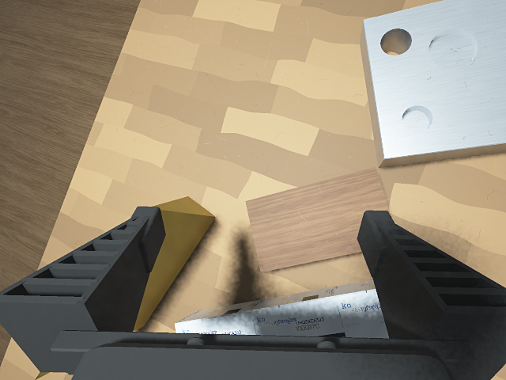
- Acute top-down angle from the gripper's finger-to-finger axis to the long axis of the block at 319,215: 14°
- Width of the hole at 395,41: 1.9 centimetres
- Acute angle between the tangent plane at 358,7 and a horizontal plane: 0°
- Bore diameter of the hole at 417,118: 1.8 centimetres
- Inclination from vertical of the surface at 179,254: 0°
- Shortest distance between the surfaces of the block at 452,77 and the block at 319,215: 0.7 centimetres
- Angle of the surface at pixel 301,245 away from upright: 90°
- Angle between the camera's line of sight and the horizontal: 73°
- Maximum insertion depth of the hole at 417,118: 0.8 centimetres
